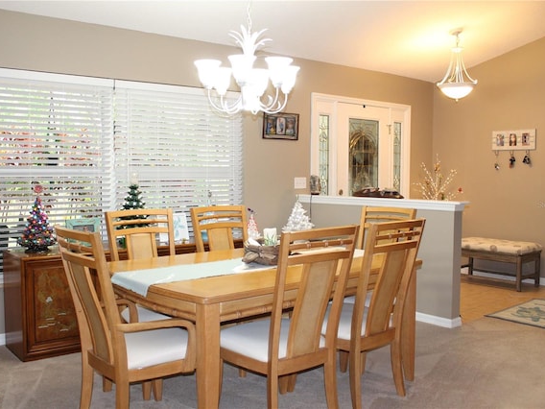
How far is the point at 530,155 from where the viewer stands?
6442 millimetres

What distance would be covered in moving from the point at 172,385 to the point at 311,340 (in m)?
1.18

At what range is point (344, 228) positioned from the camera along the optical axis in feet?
8.38

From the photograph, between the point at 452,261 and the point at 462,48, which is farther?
the point at 462,48

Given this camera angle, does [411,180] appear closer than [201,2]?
No

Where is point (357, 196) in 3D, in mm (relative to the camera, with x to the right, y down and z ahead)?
(832, -80, 5613)

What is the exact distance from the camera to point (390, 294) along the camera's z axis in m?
2.92

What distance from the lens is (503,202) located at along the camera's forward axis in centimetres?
668

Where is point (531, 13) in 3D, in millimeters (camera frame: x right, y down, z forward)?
(2461, -1813, 5475)

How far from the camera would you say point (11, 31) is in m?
4.03

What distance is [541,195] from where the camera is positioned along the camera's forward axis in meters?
6.37

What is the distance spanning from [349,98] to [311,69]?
64 centimetres

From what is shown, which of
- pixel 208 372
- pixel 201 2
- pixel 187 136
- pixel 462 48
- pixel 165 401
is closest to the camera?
pixel 208 372

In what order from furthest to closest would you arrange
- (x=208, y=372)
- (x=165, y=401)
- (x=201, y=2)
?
(x=201, y=2)
(x=165, y=401)
(x=208, y=372)

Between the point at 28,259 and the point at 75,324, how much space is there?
0.55m

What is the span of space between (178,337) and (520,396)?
1951 millimetres

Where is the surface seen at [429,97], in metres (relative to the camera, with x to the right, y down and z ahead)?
(1.97, -1.34, 7.20)

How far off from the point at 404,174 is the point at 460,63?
1.41 metres

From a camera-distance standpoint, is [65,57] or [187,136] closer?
[65,57]

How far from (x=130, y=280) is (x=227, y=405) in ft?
3.07

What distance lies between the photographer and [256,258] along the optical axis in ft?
10.3

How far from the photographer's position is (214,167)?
17.2ft

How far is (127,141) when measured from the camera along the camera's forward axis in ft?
15.4
